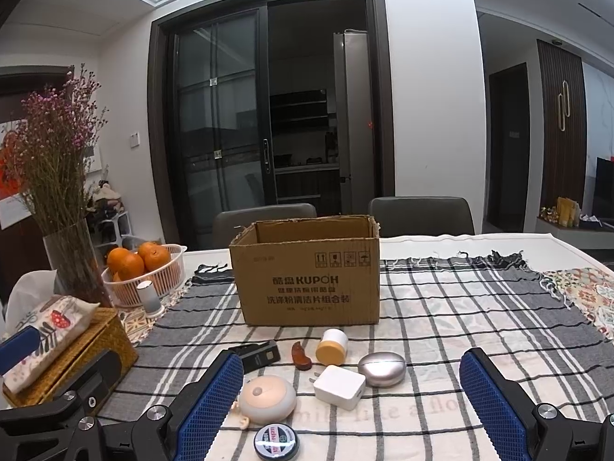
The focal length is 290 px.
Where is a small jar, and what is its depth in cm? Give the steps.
Location: (332, 347)
Endpoints: (317, 345), (347, 348)
Apparent size = √((347 - 317)² + (348 - 345)²) = 30 px
Physical size ≈ 4.1 cm
Depth = focal length · physical size / apparent size = 290 · 4.1 / 30 = 39.6 cm
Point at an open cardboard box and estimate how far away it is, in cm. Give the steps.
Location: (307, 271)
Endpoints: (234, 275), (379, 269)
Apparent size = √((379 - 234)² + (275 - 269)²) = 145 px
Physical size ≈ 22.8 cm
Depth = focal length · physical size / apparent size = 290 · 22.8 / 145 = 45.6 cm
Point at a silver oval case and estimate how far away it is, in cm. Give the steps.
Location: (382, 369)
Endpoints: (357, 369), (406, 369)
Apparent size = 406 - 357 = 49 px
Physical size ≈ 6.1 cm
Depth = focal length · physical size / apparent size = 290 · 6.1 / 49 = 36.1 cm
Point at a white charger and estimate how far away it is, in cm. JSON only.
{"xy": [339, 387], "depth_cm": 32.0}
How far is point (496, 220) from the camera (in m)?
3.417
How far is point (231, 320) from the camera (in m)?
0.494
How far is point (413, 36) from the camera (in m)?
1.211
